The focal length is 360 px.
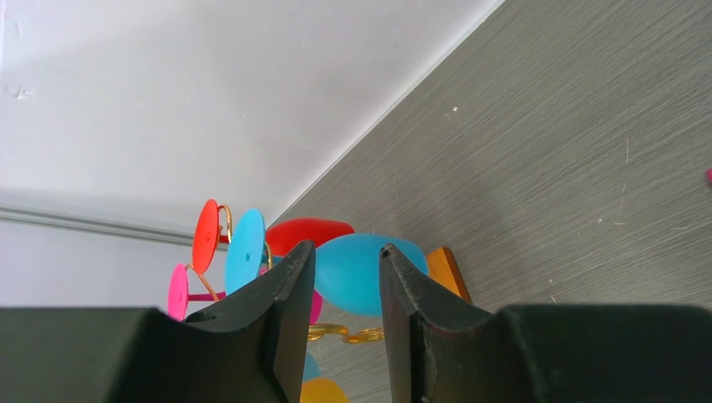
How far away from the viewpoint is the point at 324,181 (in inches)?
33.58

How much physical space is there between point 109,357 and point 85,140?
0.82 m

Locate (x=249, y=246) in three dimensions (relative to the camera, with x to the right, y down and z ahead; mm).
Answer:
(-79, 32, 283)

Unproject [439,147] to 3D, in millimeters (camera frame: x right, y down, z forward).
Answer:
(146, -97, 603)

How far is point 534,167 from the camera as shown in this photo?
470 millimetres

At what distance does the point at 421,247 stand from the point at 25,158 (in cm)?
76.5

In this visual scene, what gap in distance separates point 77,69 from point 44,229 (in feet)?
1.50

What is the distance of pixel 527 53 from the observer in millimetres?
512

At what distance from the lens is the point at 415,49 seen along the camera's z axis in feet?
2.08

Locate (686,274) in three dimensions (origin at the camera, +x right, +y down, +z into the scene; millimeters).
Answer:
(313, 64, 336)

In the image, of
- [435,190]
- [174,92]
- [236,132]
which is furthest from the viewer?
[236,132]

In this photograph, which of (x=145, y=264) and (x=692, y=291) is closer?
(x=692, y=291)

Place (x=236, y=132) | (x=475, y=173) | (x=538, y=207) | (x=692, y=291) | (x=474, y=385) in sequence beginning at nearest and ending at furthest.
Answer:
(x=474, y=385)
(x=692, y=291)
(x=538, y=207)
(x=475, y=173)
(x=236, y=132)

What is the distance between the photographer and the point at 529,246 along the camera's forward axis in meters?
0.45

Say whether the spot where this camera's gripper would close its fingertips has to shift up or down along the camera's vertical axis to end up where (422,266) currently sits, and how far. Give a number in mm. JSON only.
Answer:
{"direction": "down", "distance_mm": 40}

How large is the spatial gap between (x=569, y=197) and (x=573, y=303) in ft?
0.40

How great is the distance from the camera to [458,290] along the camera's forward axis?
1.625 ft

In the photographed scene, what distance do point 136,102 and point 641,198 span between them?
0.75 meters

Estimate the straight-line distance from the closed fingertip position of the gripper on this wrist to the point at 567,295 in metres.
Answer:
0.37

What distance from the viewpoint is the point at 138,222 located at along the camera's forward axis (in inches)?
36.29

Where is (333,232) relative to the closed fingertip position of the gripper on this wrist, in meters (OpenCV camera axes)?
(-0.018, 0.012, 0.266)

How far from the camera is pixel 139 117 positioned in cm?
65.8

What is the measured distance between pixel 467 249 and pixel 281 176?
499 millimetres

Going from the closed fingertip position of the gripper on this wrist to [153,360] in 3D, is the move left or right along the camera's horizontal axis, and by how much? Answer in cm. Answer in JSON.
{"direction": "left", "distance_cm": 1.6}

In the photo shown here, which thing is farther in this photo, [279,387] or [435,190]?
[435,190]

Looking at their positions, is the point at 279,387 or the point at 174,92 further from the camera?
the point at 174,92

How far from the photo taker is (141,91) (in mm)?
618
